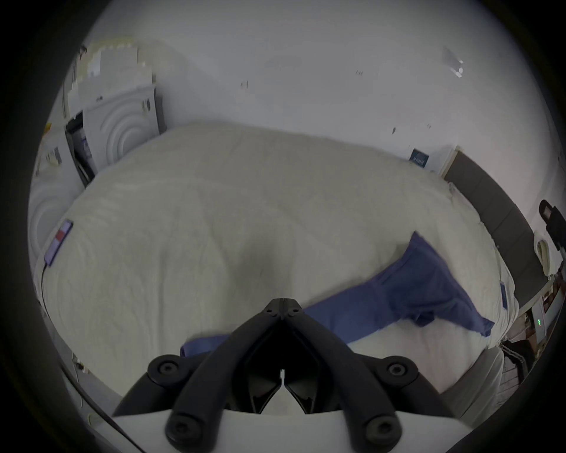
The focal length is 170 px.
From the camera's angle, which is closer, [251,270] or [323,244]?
[251,270]

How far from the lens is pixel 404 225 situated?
402 mm

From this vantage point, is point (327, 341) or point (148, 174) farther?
point (148, 174)

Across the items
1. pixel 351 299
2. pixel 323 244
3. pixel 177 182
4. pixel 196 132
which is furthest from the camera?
pixel 196 132

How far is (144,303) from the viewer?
0.614 feet

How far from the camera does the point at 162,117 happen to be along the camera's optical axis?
2.751 ft

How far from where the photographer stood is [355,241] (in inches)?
13.31

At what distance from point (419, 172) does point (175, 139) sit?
53.55 inches

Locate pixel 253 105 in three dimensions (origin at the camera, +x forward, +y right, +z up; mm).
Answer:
(830, -184, 737)

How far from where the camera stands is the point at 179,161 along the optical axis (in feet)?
1.520

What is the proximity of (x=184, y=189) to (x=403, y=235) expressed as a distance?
1.926 ft

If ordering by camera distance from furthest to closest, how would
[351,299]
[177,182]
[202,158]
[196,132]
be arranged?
[196,132], [202,158], [177,182], [351,299]

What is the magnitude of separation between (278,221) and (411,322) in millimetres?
339

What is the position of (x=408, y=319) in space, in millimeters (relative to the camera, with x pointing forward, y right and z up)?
(225, 236, -174)

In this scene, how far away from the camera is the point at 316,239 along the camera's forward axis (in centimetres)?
32.6

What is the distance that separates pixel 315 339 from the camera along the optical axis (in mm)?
63

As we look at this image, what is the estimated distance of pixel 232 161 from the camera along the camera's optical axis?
0.495 metres

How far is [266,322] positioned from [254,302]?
0.546 feet

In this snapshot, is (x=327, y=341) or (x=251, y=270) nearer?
(x=327, y=341)

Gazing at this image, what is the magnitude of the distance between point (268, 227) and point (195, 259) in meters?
0.153

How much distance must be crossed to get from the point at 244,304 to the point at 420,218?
0.586m

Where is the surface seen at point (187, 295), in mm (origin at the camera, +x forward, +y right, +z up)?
(217, -148, -105)

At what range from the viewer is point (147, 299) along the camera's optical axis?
0.193m
